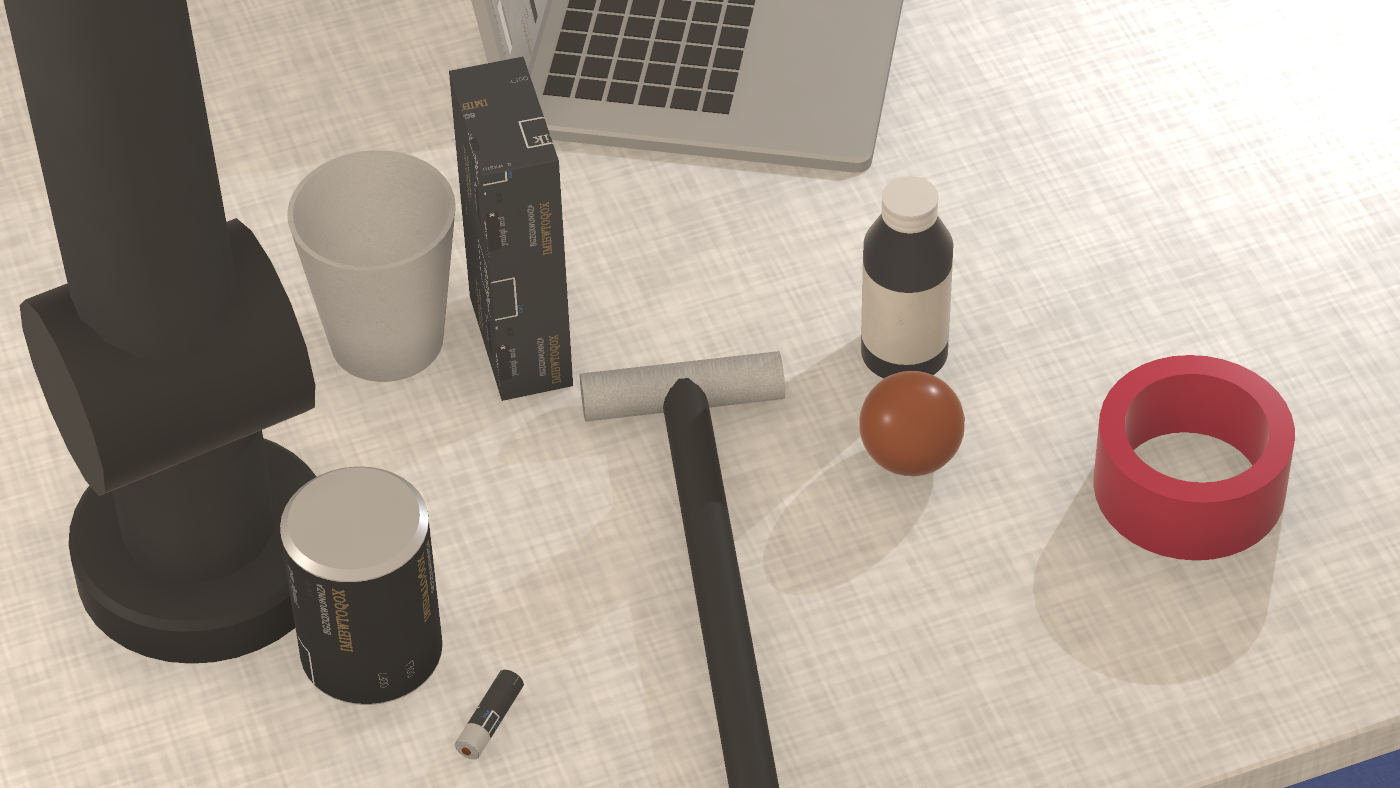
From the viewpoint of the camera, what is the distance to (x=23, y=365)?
6.778 feet

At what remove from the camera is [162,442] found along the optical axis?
1806 millimetres

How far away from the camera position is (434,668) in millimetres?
1914

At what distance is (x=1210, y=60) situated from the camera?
2.213m

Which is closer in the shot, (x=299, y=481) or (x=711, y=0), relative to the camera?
(x=299, y=481)

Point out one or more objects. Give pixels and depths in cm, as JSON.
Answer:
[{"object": "box", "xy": [512, 227], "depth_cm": 194.3}]

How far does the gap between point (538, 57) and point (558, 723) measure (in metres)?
0.483

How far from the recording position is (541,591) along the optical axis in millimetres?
1953

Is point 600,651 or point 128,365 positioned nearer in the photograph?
point 128,365

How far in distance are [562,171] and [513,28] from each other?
0.088 m

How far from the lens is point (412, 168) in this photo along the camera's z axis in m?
2.024

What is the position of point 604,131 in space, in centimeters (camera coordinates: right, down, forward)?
(-5.6, -15.3, 216.4)

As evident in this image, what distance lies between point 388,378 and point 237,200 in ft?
0.563

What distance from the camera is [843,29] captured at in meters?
2.218

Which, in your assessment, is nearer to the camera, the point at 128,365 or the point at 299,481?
the point at 128,365

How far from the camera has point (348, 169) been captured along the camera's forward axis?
2027 mm

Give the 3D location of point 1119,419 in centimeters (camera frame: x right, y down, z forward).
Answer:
(22.2, 1.4, 196.3)

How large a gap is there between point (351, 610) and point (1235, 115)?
2.145ft
